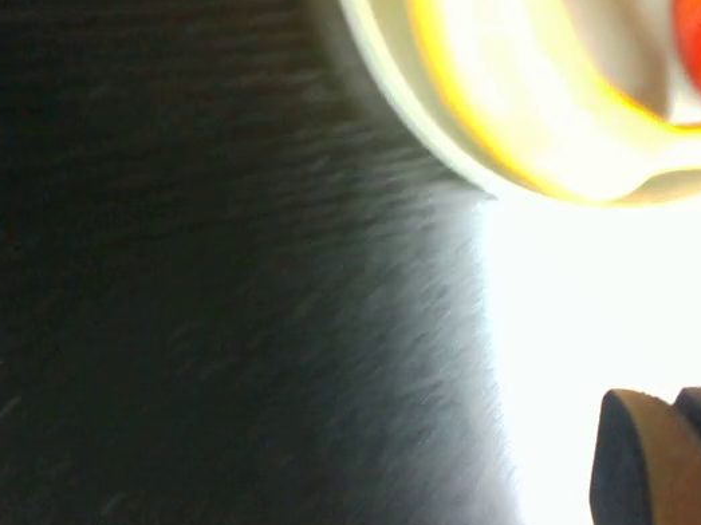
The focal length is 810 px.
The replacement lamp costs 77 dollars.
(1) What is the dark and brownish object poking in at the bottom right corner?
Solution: Part of the gripper
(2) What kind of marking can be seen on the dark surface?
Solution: Faint streaks, like wood grain
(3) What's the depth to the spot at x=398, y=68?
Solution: About 19.9cm.
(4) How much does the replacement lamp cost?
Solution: 77 dollars
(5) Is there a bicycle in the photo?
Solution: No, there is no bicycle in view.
